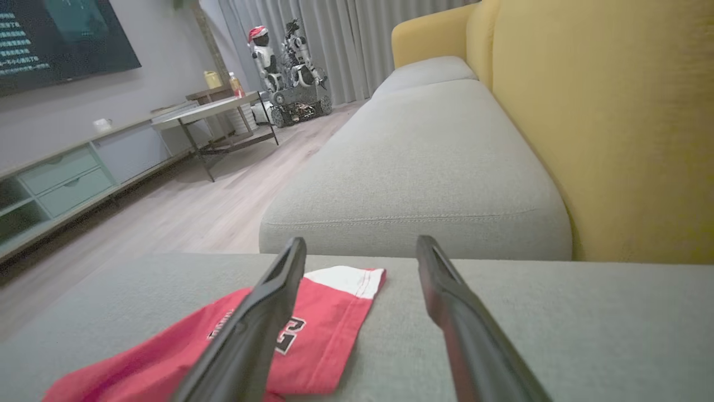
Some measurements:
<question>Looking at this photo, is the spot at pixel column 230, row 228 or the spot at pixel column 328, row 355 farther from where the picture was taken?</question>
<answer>the spot at pixel column 230, row 228</answer>
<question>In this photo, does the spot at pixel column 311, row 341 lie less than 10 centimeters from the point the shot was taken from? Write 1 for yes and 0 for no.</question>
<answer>0</answer>
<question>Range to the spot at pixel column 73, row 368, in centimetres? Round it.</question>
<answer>27 centimeters</answer>
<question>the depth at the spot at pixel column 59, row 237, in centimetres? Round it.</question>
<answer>173 centimeters</answer>
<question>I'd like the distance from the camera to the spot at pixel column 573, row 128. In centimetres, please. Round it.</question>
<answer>42 centimeters</answer>
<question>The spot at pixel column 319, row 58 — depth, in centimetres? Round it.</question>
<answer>328 centimeters</answer>
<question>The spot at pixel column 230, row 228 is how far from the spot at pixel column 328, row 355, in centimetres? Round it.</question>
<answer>125 centimeters</answer>
